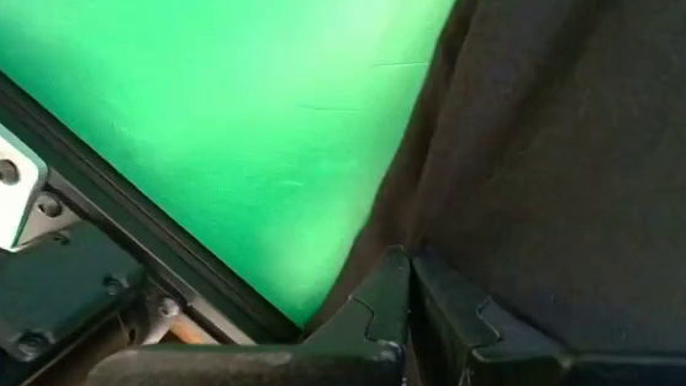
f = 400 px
[INFO] the point at column 56, row 223 depth value (inches): 5.6
[INFO] the point at column 68, row 373 camera distance (inches): 4.6
[INFO] lens-to-point at column 326, row 154 distance (inches): 5.0
[INFO] closest between the point at column 659, row 28 and the point at column 251, row 186: point at column 659, row 28
[INFO] the point at column 527, row 144 distance from the point at column 326, row 154 (inches): 2.3
[INFO] line length the point at column 251, row 186 to the point at column 663, row 11 (inches): 4.9
